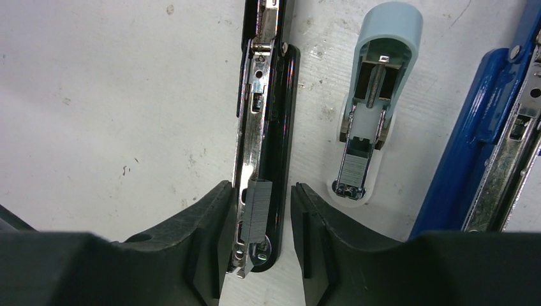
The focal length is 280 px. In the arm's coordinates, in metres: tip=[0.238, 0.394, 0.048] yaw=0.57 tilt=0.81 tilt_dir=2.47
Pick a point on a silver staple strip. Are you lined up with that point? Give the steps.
Silver staple strip: at (259, 188)
Where the gripper would land if it went straight down: (268, 182)
Gap right in the picture ≈ -0.004 m
Gap up in the picture ≈ -0.002 m
Picture right, in the arm's axes = (cos(yaw), sin(yaw)) = (cos(0.57), sin(0.57)) = (0.842, 0.540)
Picture up, in the arm's axes = (-sin(yaw), cos(yaw)) = (-0.540, 0.842)
Move = gap right * picture right + gap up * picture up = -0.004 * (0.842, 0.540) + (-0.002) * (-0.540, 0.842) = (-0.002, -0.004) m
New position = tip + move = (0.238, 0.394) + (-0.002, -0.004) = (0.236, 0.390) m
Distance to move = sqrt((-0.002)^2 + (-0.004)^2) = 0.004 m
Lined up (within 0.02 m)? 0.004 < 0.02, so yes
